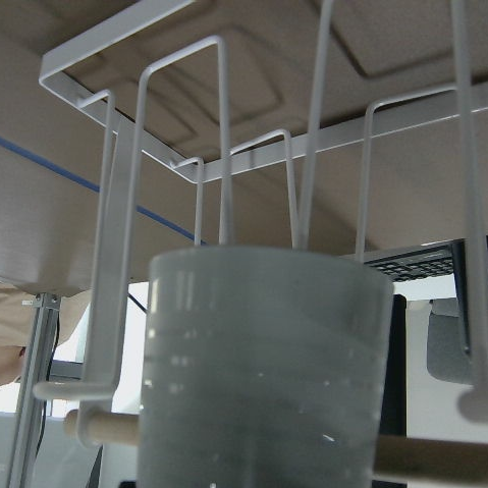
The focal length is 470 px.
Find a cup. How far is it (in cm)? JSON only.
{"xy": [267, 378], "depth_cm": 10.6}
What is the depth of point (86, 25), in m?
0.210
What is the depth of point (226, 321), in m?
0.110
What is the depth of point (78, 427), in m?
0.216
